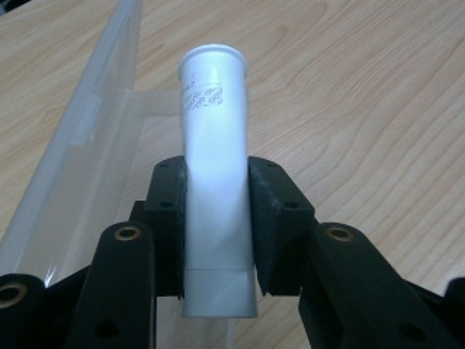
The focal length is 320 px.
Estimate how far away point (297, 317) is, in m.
0.13
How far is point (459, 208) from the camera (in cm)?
14.3
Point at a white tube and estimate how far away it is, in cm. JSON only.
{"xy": [218, 279], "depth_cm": 8.4}
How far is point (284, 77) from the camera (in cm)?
20.9
